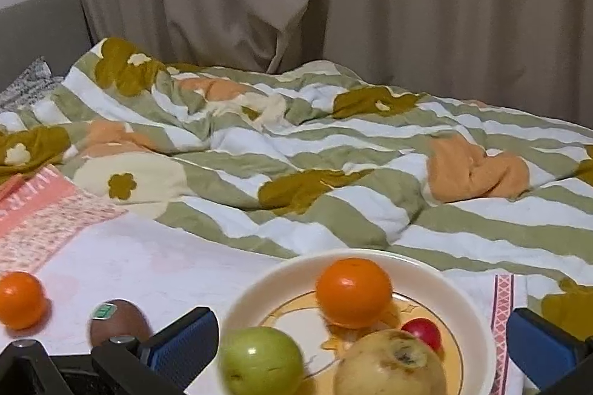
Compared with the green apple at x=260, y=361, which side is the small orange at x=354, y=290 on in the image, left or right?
right
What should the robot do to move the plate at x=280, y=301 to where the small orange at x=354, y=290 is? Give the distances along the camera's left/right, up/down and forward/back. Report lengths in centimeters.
6.1 right, 1.6 up, 3.5 back
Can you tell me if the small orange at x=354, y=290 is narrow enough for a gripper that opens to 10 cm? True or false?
True.
